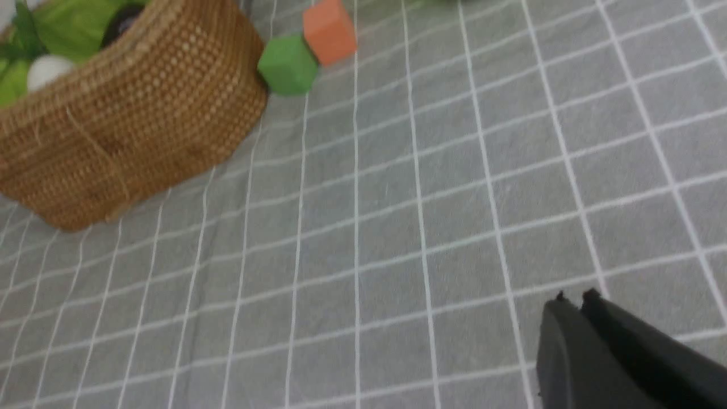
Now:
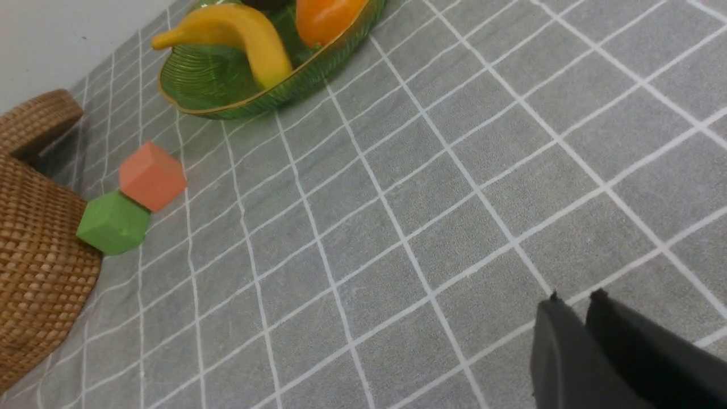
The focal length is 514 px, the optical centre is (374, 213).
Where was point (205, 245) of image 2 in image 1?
[369, 110]
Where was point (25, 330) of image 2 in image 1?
[203, 139]
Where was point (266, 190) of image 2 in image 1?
[436, 74]
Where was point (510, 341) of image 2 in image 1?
[647, 268]
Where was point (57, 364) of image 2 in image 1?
[224, 175]
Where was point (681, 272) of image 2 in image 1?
out of view
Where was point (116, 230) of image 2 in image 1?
[291, 75]
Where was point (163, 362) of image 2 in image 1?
[321, 199]
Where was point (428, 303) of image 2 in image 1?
[577, 217]
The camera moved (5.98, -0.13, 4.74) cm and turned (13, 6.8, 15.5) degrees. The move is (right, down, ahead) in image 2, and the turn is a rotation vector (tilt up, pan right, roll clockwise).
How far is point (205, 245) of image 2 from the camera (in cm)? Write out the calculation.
In image 1: (369, 110)
Lens distortion: small
Corrected for the turn = (369, 110) rotated by (-13, -6.8, -15.5) degrees = (297, 240)
Disparity in x = 297 - 205 = 92 px
Pixels from centre = 297 - 374 = -77 px
Depth = (focal length × move right - pixels from centre × move ahead) / disparity = (514 × 5.98 - (-77) × 4.74) / 92 = (3073.72 - (-364.98)) / 92 = 3438.7 / 92 = 37.4 cm
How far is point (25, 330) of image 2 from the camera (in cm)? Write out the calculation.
In image 1: (203, 139)
Lens distortion: small
Corrected for the turn = (203, 139) rotated by (-13, -6.8, -15.5) degrees = (133, 314)
Disparity in x = 133 - 25 = 108 px
Pixels from centre = 133 - 374 = -241 px
Depth = (focal length × move right - pixels from centre × move ahead) / disparity = (514 × 5.98 - (-241) × 4.74) / 108 = (3073.72 - (-1142.34)) / 108 = 4216.06 / 108 = 39.0 cm
